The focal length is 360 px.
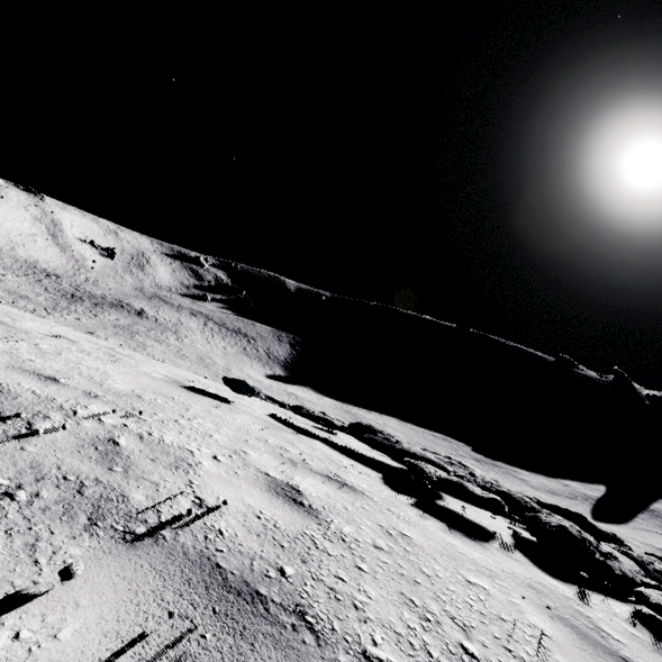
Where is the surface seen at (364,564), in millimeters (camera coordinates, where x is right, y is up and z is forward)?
(202, -1386, 2088)

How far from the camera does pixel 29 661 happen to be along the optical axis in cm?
101

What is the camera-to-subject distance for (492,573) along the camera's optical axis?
9.02ft

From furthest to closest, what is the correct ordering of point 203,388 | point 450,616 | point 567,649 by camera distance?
point 203,388
point 567,649
point 450,616

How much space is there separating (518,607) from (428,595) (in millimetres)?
837

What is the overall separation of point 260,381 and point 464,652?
179 ft

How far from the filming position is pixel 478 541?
3.54m

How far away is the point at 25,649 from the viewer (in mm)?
1031

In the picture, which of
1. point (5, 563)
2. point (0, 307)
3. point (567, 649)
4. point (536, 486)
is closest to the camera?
point (5, 563)

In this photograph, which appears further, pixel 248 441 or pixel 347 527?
pixel 248 441

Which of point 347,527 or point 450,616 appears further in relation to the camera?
point 347,527

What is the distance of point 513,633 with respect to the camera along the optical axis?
2010 millimetres

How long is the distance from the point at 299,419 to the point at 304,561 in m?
6.26

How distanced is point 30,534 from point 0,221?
98339mm

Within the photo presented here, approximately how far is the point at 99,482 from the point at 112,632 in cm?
90

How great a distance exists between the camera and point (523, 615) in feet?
7.47

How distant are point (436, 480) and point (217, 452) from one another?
327 centimetres

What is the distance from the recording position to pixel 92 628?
3.78ft

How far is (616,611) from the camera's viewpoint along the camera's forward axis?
120 inches

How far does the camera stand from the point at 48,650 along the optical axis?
1.05 m

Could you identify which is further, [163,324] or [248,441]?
[163,324]

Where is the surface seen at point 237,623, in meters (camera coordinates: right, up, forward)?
(-0.36, -1.13, 1.37)

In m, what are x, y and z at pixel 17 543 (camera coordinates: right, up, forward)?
(-1.17, -0.80, 1.36)
